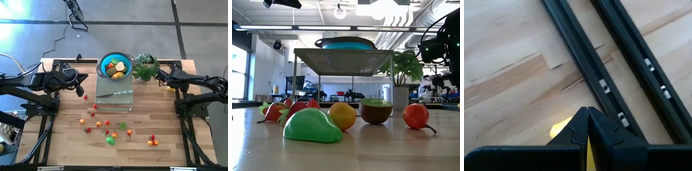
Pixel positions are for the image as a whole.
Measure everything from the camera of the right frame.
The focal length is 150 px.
Q: Does the dark rails at [610, 81] sit beyond the 90mm mark from the camera? Return a boolean.
A: true
Q: What's the distance to point [680, 8] from the camera position in millimeters?
A: around 204mm
Q: Can you tell how far point [588, 12] is from the camera in millimeters?
A: around 179mm
Q: Any idea how far point [488, 42] is from the dark rails at [610, 81] in millimeters?
A: around 127mm
Q: Say whether point [510, 69] is located less than 300mm from the camera that shot this. Return a boolean.
A: true
Q: How much distance separates the camera from point [519, 72] in millimeters?
A: around 153mm
Q: What depth does the camera see point [621, 124] at in millimeters?
A: around 144mm
Q: Is point [488, 42] nearer than 80mm to the camera or not? Return a boolean.
A: false
